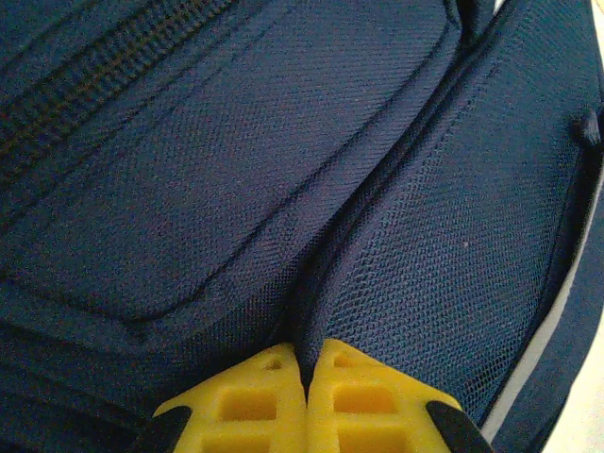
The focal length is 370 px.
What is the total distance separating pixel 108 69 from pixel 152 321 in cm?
4.7

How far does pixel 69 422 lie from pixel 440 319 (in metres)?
0.09

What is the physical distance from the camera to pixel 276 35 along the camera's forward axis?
0.258 feet

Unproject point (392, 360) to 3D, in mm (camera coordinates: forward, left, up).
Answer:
(96, -23, -35)

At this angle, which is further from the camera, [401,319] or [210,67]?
[401,319]

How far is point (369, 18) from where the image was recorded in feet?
0.29

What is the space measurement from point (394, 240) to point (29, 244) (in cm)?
7.8

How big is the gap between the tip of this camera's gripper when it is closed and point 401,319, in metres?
0.03

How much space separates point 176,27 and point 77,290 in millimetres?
51

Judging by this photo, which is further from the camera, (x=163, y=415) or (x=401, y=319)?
(x=401, y=319)

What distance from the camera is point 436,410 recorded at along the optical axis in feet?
0.20

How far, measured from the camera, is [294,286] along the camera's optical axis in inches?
3.55

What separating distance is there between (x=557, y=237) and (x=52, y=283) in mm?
159

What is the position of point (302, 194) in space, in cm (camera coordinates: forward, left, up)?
(8.5, 0.0, 0.7)

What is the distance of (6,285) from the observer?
0.06m

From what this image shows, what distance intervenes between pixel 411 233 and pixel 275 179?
0.136 ft

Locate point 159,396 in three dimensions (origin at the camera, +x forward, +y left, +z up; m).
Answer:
(0.077, 0.030, -0.036)

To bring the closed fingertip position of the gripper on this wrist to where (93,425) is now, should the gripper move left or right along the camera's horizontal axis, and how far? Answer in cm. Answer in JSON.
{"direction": "left", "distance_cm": 4.5}

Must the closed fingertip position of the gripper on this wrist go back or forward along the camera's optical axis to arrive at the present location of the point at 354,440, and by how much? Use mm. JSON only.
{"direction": "back", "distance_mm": 34}

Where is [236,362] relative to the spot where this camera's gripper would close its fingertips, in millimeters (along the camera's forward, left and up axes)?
(-8, 17, 3)

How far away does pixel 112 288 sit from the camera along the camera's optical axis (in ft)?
0.22

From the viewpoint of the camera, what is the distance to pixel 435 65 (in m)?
0.10

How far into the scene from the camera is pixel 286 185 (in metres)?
0.08

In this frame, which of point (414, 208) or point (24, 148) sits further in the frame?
point (414, 208)

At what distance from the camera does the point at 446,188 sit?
0.11 metres
